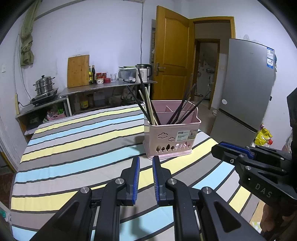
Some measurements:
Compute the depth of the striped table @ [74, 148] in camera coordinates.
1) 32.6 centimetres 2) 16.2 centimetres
1
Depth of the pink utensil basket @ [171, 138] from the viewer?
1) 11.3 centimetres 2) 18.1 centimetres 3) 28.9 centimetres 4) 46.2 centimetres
3
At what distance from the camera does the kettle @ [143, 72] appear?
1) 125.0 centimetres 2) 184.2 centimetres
1
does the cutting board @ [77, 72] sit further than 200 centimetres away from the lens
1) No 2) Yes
1
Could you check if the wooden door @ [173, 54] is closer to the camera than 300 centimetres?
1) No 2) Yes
2
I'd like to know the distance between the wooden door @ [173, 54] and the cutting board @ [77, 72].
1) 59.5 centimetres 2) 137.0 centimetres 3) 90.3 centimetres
2
